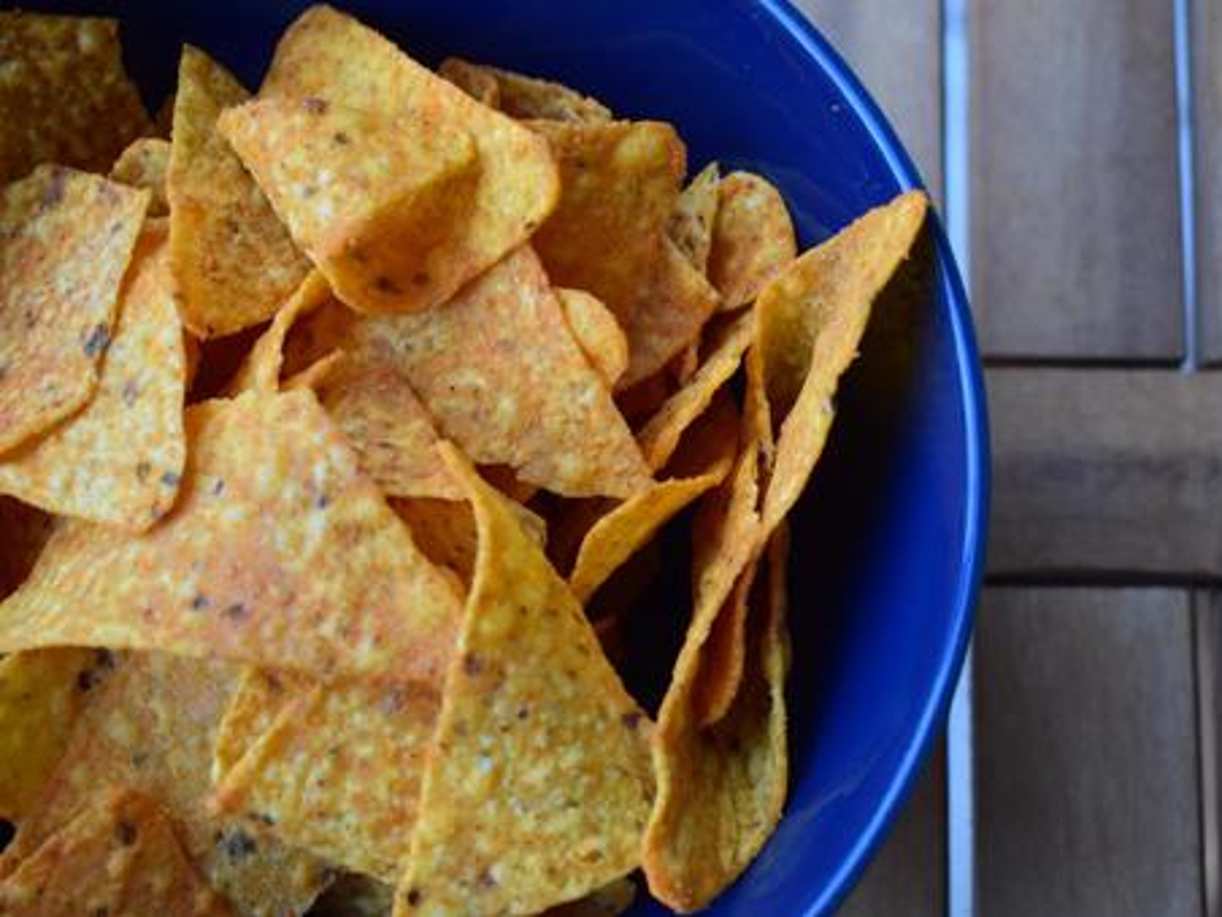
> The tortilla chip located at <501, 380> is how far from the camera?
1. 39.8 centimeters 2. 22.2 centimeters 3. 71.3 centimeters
1
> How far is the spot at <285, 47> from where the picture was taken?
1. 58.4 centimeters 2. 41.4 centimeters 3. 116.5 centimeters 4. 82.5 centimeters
2
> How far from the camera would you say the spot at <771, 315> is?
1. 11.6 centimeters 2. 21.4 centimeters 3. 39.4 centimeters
3
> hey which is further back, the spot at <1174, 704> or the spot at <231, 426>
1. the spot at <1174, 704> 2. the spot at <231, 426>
1
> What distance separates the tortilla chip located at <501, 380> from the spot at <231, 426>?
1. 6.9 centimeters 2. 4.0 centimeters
2
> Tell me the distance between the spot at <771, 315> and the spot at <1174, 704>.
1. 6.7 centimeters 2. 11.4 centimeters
2
